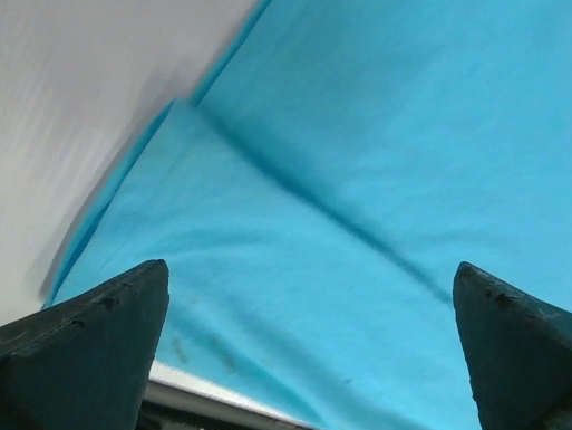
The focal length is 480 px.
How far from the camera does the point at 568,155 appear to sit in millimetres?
225

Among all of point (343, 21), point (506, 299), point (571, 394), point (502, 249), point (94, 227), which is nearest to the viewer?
point (571, 394)

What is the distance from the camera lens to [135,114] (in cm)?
18.5

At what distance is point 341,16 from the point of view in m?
0.177

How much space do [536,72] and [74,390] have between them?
0.207 meters

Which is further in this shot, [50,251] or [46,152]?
[50,251]

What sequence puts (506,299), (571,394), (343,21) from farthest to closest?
(343,21) > (506,299) > (571,394)

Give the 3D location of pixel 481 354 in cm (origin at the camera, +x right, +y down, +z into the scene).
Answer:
(5.0, 3.6, 12.0)

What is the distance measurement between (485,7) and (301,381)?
8.15 inches

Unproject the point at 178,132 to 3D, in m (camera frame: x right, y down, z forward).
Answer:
(-0.041, -0.032, 0.188)

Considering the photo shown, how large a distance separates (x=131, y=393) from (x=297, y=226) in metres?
0.114

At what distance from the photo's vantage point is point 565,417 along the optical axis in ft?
0.260

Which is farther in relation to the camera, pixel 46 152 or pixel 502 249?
pixel 502 249

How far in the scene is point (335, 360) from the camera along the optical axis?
0.880ft

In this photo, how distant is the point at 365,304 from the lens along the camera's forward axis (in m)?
0.251

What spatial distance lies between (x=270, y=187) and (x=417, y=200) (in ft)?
0.234

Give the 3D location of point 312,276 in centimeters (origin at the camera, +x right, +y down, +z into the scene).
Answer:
(1.3, 3.0, 23.6)

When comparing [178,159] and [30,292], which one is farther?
[30,292]

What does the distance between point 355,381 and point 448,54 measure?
0.187 meters

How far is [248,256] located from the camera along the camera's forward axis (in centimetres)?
22.4

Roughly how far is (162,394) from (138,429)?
0.028 m

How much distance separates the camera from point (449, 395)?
0.302 m

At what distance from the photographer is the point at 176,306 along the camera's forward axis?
0.760 ft
